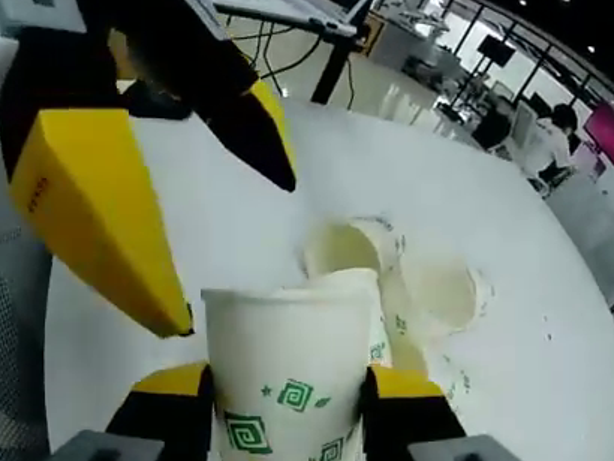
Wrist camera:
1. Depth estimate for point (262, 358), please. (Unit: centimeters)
8.4
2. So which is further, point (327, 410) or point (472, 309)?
point (472, 309)
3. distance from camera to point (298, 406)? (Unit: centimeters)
8.2
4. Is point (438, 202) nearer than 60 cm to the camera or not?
yes
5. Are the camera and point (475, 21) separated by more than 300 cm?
yes
